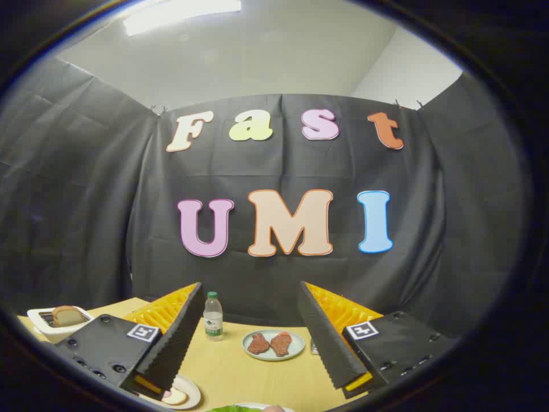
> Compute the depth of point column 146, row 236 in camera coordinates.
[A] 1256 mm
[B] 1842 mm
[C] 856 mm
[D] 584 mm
[C]
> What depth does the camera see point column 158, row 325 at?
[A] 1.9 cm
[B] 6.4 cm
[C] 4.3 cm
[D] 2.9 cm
[B]
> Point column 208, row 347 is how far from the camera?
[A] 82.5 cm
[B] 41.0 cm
[B]
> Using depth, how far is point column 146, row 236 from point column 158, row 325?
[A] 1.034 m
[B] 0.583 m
[A]
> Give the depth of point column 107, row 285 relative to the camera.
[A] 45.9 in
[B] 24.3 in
[B]
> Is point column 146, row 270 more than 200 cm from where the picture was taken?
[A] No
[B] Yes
[A]
